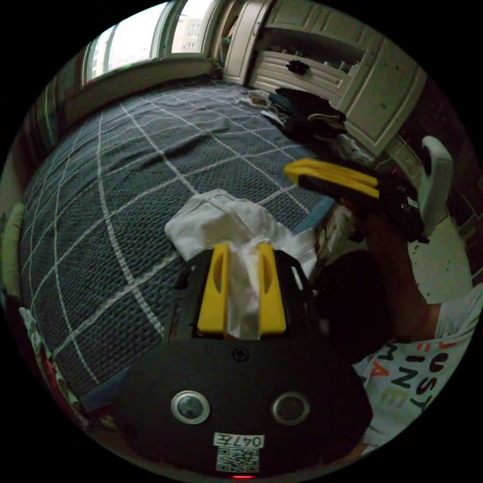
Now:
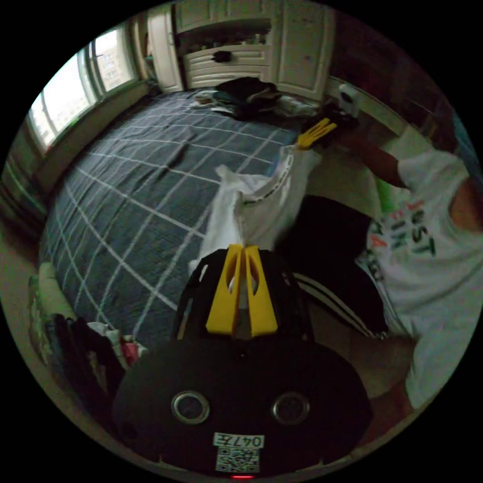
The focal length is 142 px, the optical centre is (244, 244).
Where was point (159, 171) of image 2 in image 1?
[151, 157]
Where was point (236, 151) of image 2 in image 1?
[264, 170]
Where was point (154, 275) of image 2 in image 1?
[74, 315]
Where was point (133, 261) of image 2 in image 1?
[63, 275]
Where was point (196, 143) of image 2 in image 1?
[221, 139]
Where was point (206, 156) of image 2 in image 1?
[222, 161]
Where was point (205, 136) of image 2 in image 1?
[237, 136]
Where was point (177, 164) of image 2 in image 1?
[178, 156]
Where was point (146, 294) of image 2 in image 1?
[65, 329]
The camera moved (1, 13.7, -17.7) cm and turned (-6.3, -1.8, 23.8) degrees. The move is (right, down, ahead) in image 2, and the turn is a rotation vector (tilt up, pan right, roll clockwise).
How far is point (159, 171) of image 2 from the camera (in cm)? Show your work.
Same point in image 1: (151, 157)
Lens distortion: too large to triangulate
Depth by eye: about 45.7 cm
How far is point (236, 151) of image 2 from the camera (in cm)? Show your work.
Same point in image 1: (264, 170)
Lens distortion: too large to triangulate
Depth by eye: about 50.2 cm
